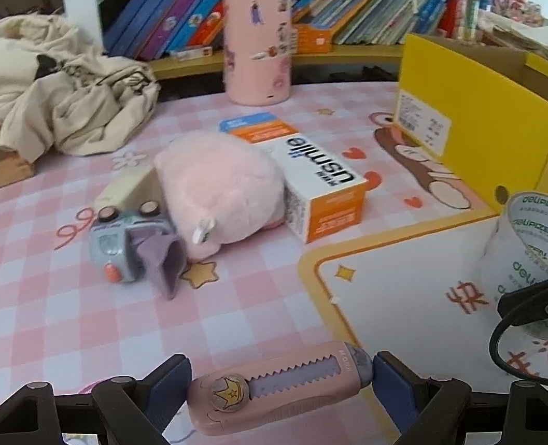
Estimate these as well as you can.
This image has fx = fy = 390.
The scene depth at the spot at pixel 168,344 is 21 cm.
Along the camera's viewing axis, the spot at pixel 79,32 is 40 cm out.
The spot at pixel 532,373 appears at a camera distance of 19 cm.
When the spot at pixel 530,83 and the spot at pixel 174,272 are compared by distance to the camera, the closer is the spot at pixel 174,272.
From where the picture was taken, the spot at pixel 68,241 is about 28 cm away.
The camera is separated from the spot at pixel 124,145 by 40 cm.
